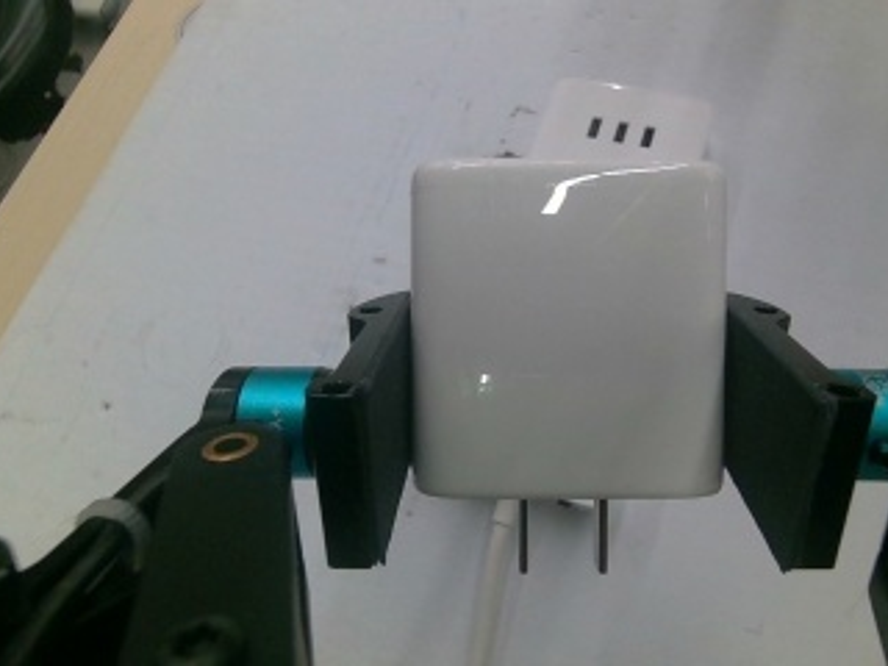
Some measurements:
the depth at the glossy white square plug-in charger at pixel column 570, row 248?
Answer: approximately 3.7 in
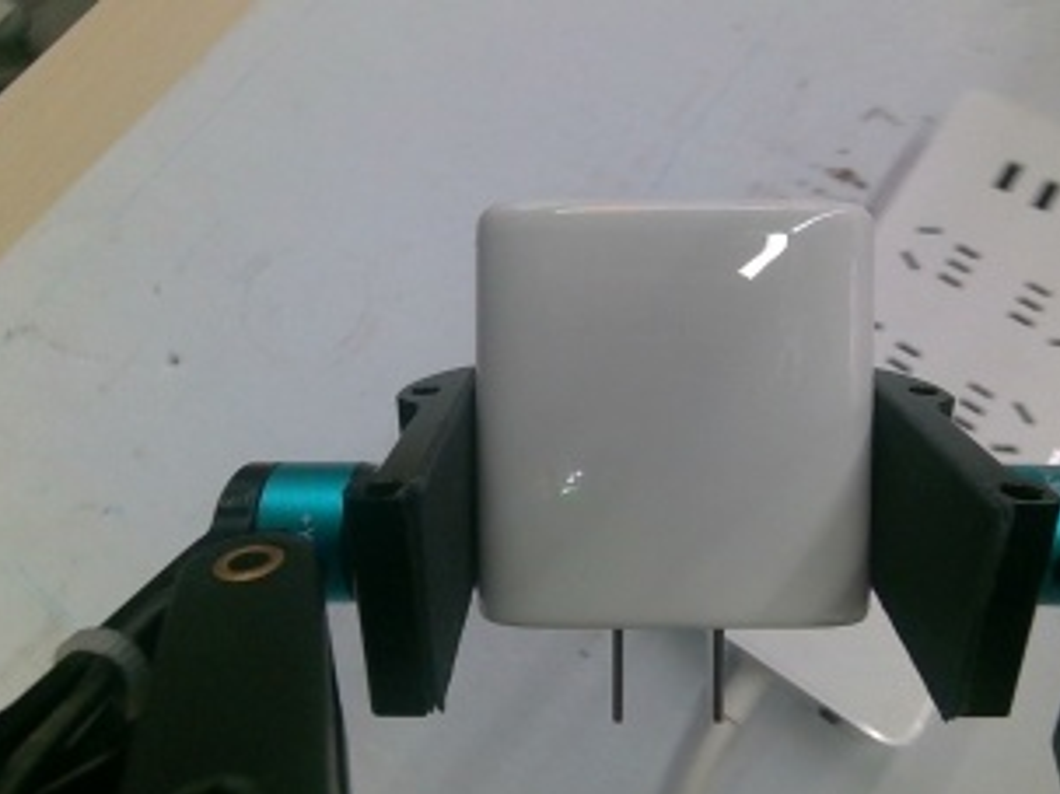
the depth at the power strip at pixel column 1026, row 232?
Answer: approximately 9.9 in
